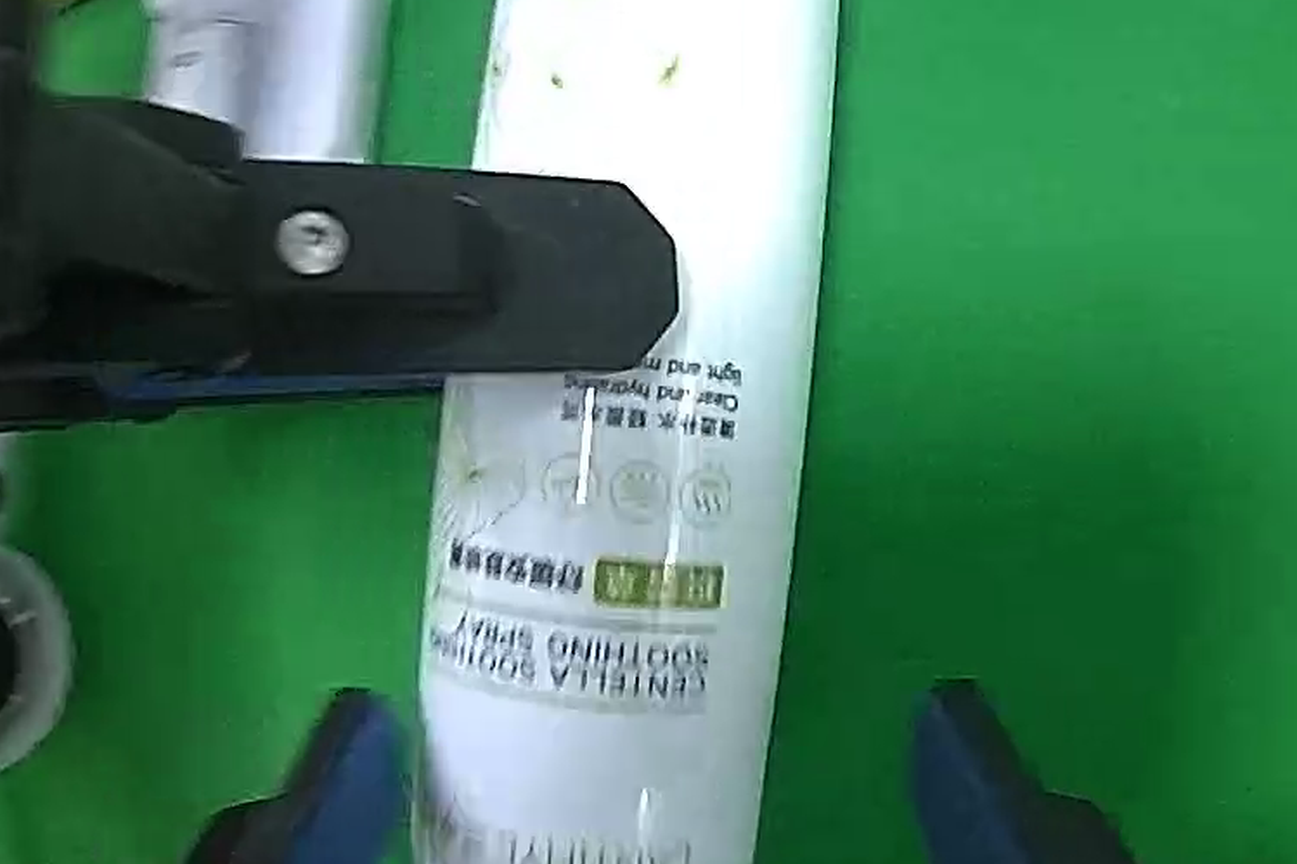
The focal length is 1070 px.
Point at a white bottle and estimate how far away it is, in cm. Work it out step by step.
Location: (613, 523)
Edge pixels: (443, 427), (799, 465)
Span in pixels = √((799 − 443)² + (465 − 427)²) = 358 px
True span ≈ 4.0 cm
Distance = focal length × true span ÷ span in pixels = 1070 × 4.0 ÷ 358 = 12.0 cm
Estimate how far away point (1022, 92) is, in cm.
11.5
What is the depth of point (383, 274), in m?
0.09
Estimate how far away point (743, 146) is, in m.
0.11
